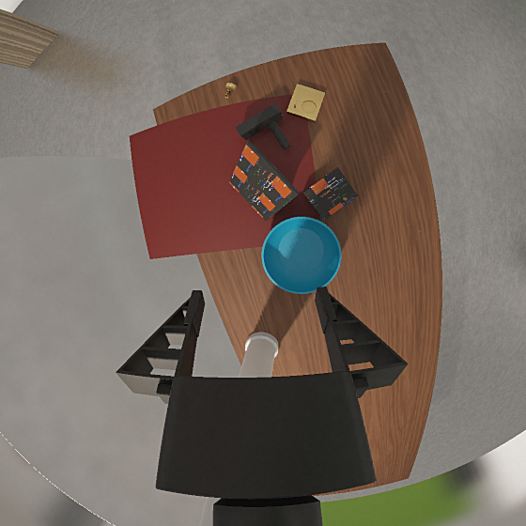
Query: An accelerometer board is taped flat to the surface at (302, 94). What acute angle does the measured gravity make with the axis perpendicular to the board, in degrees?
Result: 0
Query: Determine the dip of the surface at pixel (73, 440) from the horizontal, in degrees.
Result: 90
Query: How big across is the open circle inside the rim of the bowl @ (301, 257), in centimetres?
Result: 16
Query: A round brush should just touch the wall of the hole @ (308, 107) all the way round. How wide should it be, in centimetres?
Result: 3
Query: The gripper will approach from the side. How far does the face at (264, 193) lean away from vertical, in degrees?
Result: 34
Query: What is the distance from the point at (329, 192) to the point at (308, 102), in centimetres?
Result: 20
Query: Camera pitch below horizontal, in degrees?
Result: 71
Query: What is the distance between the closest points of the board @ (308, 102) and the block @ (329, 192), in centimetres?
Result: 11
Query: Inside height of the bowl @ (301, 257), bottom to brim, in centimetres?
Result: 5
